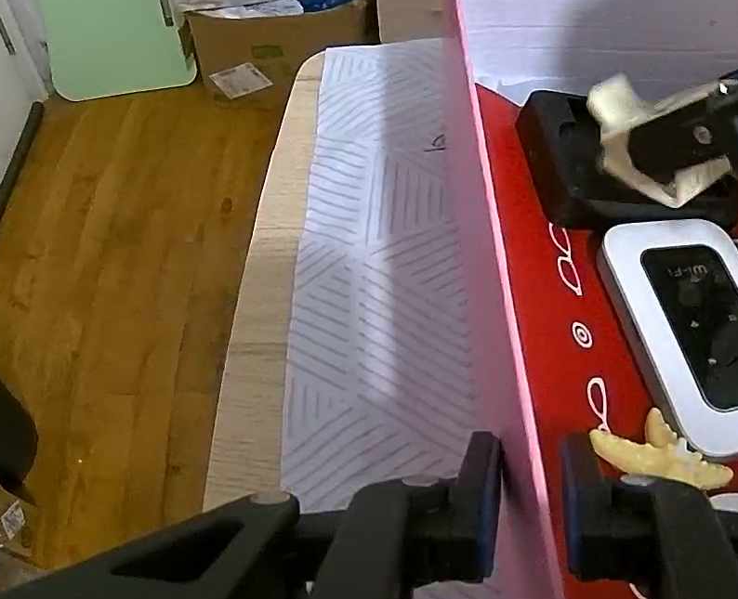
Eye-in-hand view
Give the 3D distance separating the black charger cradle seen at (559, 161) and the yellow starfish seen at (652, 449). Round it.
They're about 12 cm apart.
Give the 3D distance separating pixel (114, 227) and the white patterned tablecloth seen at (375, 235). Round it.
They're about 113 cm apart.
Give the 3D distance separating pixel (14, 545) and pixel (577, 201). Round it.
They're about 100 cm apart.
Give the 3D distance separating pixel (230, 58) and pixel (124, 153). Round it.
They're about 31 cm apart.
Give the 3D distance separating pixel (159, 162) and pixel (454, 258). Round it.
They're about 122 cm apart.
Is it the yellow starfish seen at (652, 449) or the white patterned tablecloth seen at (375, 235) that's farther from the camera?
The farther one is the white patterned tablecloth.
